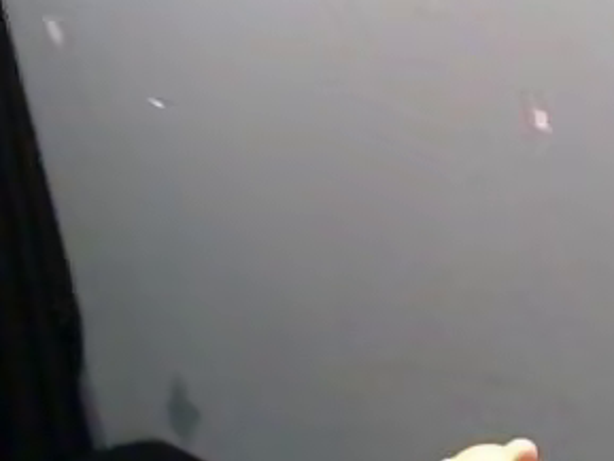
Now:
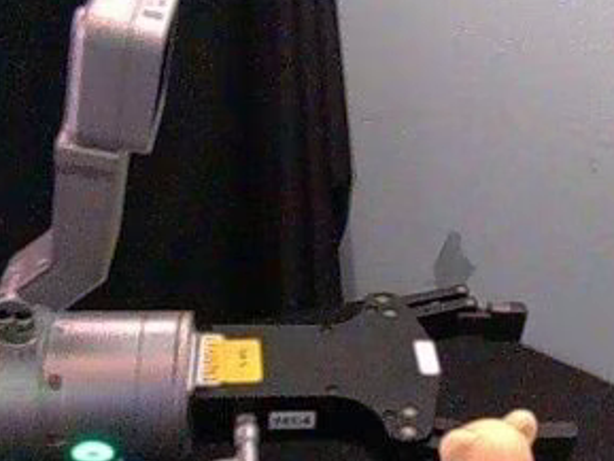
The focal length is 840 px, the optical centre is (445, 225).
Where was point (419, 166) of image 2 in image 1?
[139, 314]
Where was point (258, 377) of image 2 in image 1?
out of view
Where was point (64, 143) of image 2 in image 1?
out of view
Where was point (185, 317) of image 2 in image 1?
out of view
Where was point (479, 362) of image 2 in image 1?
out of view
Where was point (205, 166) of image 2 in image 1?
out of view
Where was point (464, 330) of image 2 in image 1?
out of view
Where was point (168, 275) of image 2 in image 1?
out of view
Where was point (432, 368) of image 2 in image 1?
out of view
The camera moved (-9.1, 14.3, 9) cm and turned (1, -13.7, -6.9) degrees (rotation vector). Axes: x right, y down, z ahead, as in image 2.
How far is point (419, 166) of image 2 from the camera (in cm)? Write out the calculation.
Match in image 1: (139, 314)
Lens distortion: small
Without the rotation = (139, 314) rotated by (-1, 13.7, 6.9) degrees = (343, 300)
Shift in y = 300 − 166 = 134 px
Pixels from centre = 300 − 225 = 75 px
Depth = (focal length × move down − pixels from centre × move ahead) ÷ shift = (840 × 14.3 − 75 × 9) ÷ 134 = (12012 − 675) ÷ 134 = 11337 ÷ 134 = 84.6 cm
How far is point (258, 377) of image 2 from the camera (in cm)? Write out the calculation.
Match in image 1: out of view, so can't triangulate
Depth by eye ≈ 32.2 cm
